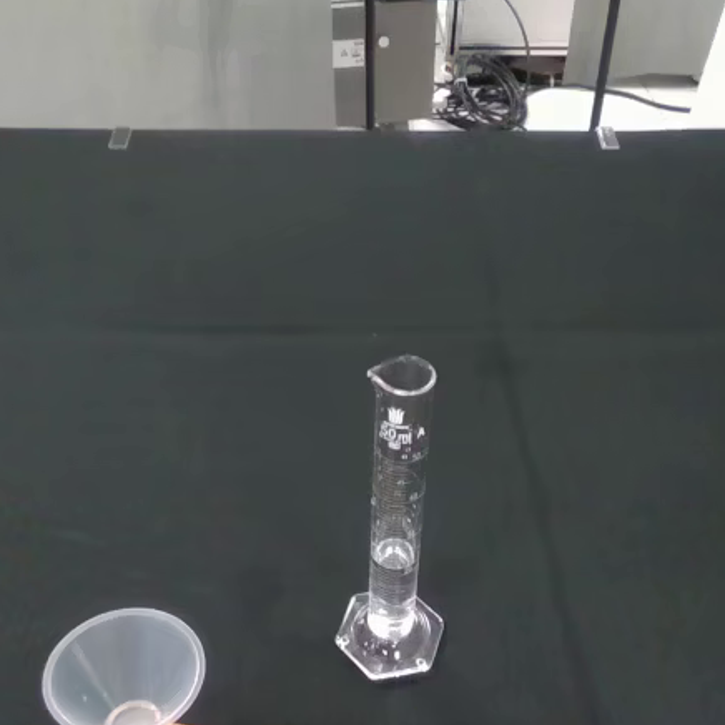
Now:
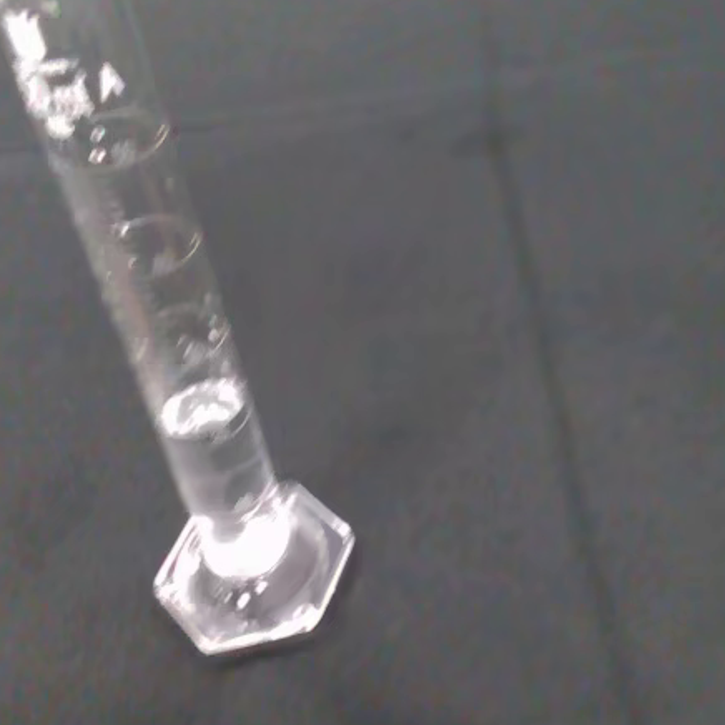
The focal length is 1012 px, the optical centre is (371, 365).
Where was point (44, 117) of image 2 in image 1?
[389, 441]
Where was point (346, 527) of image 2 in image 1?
[440, 619]
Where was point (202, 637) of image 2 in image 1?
[368, 671]
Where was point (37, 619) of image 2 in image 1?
[272, 654]
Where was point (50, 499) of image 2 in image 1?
[264, 583]
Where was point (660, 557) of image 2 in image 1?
[605, 648]
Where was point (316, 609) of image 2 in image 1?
[428, 661]
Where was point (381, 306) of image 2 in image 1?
[444, 479]
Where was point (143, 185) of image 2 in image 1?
[417, 468]
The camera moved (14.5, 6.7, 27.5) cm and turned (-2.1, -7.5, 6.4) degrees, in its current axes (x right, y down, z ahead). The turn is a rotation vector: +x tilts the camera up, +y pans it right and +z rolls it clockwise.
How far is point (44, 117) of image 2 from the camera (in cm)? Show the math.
Same point in image 1: (389, 441)
Lens distortion: small
With the camera's turn undone = (389, 441) rotated by (2.1, 7.5, -6.4) degrees = (529, 395)
Disparity in x = 529 − 44 = 485 px
Pixels from centre = 529 − 371 = 158 px
Depth = (focal length × move right − pixels from centre × move ahead) / disparity = (1012 × 14.5 − 158 × 27.5) / 485 = (14674 − 4345) / 485 = 10329 / 485 = 21.3 cm
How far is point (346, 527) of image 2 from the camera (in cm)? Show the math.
Same point in image 1: (440, 619)
Lens distortion: small
With the camera's turn undone = (440, 619) rotated by (2.1, 7.5, -6.4) degrees = (600, 568)
Disparity in x = 600 − 346 = 254 px
Pixels from centre = 600 − 371 = 229 px
Depth = (focal length × move right − pixels from centre × move ahead) / disparity = (1012 × 14.5 − 229 × 27.5) / 254 = (14674 − 6297.5) / 254 = 8376.5 / 254 = 33.0 cm
